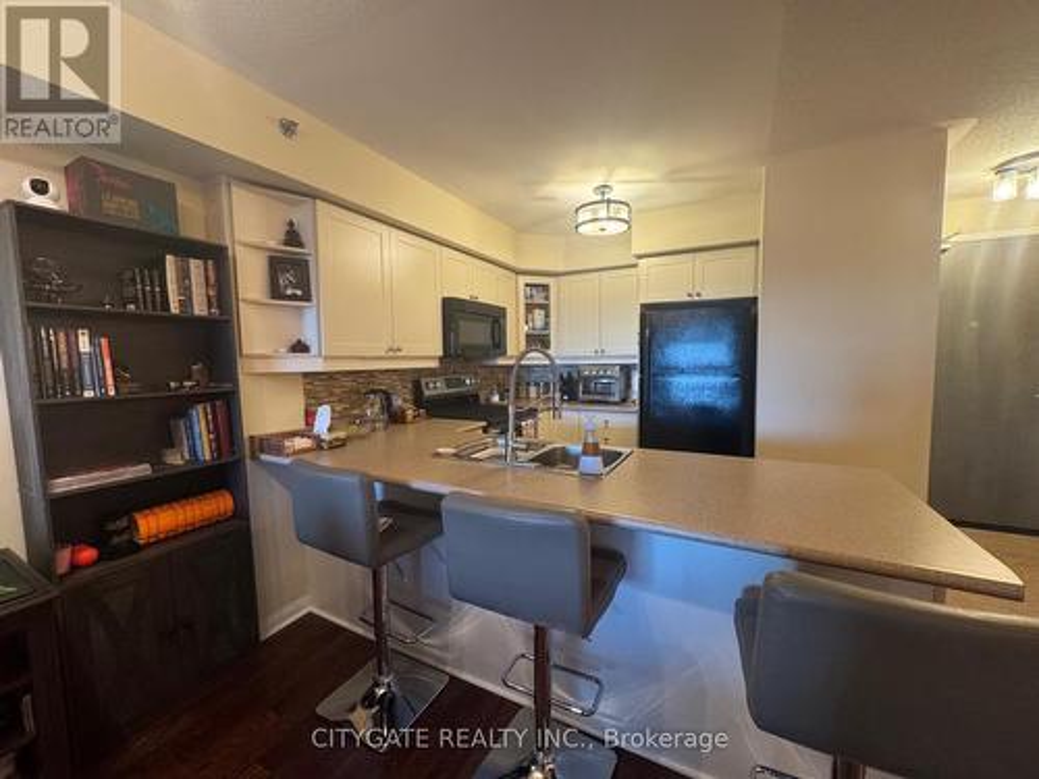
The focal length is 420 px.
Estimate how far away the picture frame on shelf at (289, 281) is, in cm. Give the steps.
Edge pixels: (290, 255), (290, 302)
Real size ≈ 23.5 cm
Apparent size = 302 - 255 = 47 px
Distance from the camera = focal length · real size / apparent size = 420 · 23.5 / 47 = 210.0 cm
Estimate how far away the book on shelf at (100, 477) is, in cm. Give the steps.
Edge pixels: (48, 487), (152, 468)
Real size ≈ 39.1 cm
Apparent size = √((152 - 48)² + (487 - 468)²) = 106 px
Distance from the camera = focal length · real size / apparent size = 420 · 39.1 / 106 = 154.9 cm
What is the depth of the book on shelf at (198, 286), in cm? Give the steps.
Edge pixels: (196, 258), (200, 315)
Real size ≈ 24.1 cm
Apparent size = √((200 - 196)² + (315 - 258)²) = 57 px
Distance from the camera = focal length · real size / apparent size = 420 · 24.1 / 57 = 177.6 cm
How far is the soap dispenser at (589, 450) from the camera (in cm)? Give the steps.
Edge pixels: (590, 418), (590, 475)
Real size ≈ 20.7 cm
Apparent size = 475 - 418 = 57 px
Distance from the camera = focal length · real size / apparent size = 420 · 20.7 / 57 = 152.5 cm
